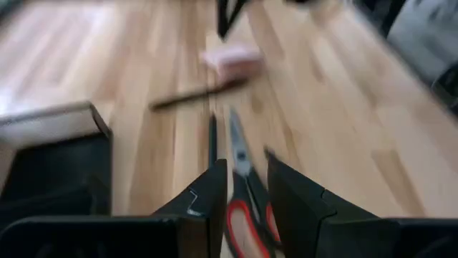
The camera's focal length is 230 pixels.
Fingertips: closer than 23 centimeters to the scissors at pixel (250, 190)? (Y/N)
Y
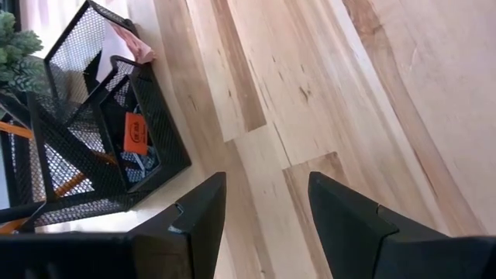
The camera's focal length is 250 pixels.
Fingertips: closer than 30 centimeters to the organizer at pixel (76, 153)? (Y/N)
Y
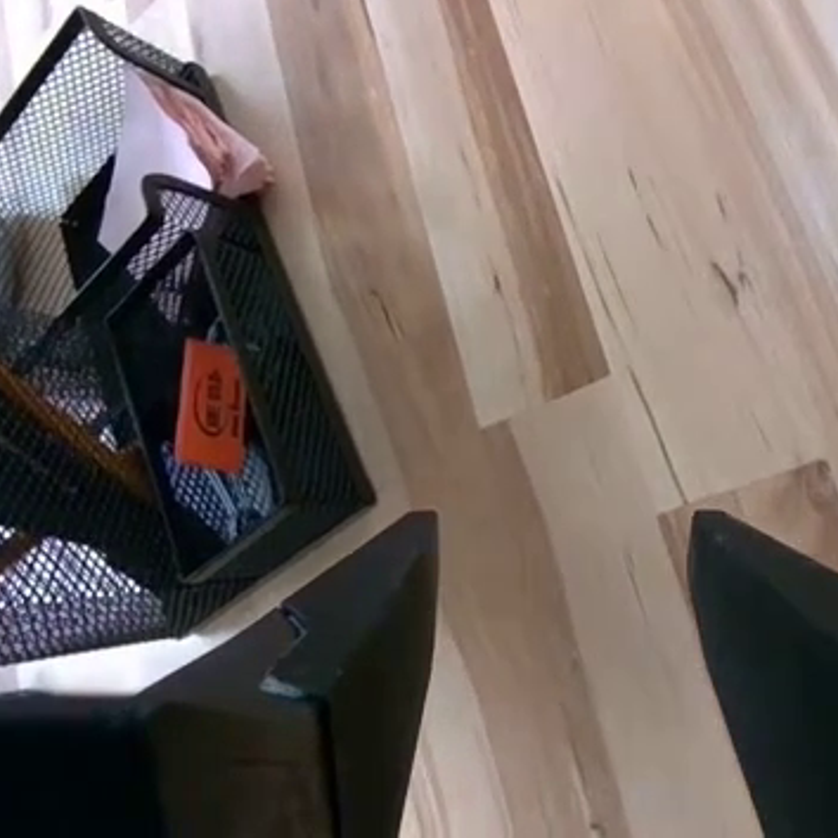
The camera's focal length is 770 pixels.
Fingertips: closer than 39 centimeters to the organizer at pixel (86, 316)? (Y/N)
Y
